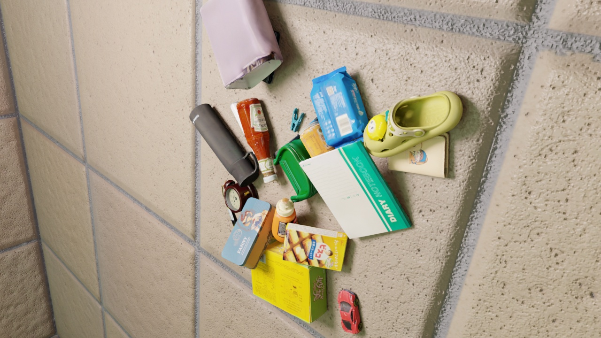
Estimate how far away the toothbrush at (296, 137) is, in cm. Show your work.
Edge pixels: (274, 156), (317, 119)
Physical span across the line of sight: about 13.0 cm
Span in the image = sqrt((317 - 274)^2 + (156 - 119)^2) = 57 px
Focal length: about 430 px
Distance = focal length * physical span / span in the image = 430 * 13.0 / 57 = 98.1 cm
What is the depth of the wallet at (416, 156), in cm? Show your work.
Edge pixels: (387, 158), (448, 158)
Physical span across the line of sight: about 11.2 cm
Span in the image = 448 - 387 = 61 px
Distance = focal length * physical span / span in the image = 430 * 11.2 / 61 = 79.0 cm
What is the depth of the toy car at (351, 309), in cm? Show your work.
Edge pixels: (346, 289), (353, 334)
Physical span across the line of sight: about 10.6 cm
Span in the image = sqrt((353 - 346)^2 + (334 - 289)^2) = 46 px
Distance = focal length * physical span / span in the image = 430 * 10.6 / 46 = 99.1 cm
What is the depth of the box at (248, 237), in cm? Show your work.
Edge pixels: (267, 202), (237, 265)
Physical span across the line of sight: about 17.5 cm
Span in the image = sqrt((267 - 237)^2 + (265 - 202)^2) = 70 px
Distance = focal length * physical span / span in the image = 430 * 17.5 / 70 = 107.5 cm
